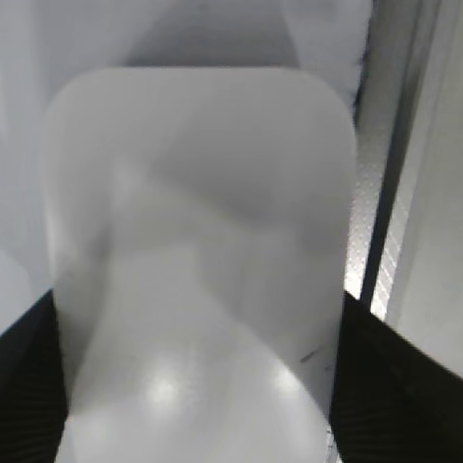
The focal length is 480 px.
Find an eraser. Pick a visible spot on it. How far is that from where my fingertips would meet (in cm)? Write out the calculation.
Where the fingertips would meet: pixel (196, 316), depth: about 12.1 cm
Eraser: pixel (199, 225), depth: about 9.2 cm
Forward = object depth - fingertip depth = 9.2 - 12.1 = -2.9 cm
Right of the fingertips: about 0.1 cm
Down from the fingertips: about -2.4 cm
Total distance = sqrt(forward^2 + right^2 + down^2) = sqrt((-2.9)^2 + 0.1^2 + (-2.4)^2) = 3.8 cm
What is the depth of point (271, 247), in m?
0.093
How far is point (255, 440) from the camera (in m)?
0.107
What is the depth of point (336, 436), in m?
0.104
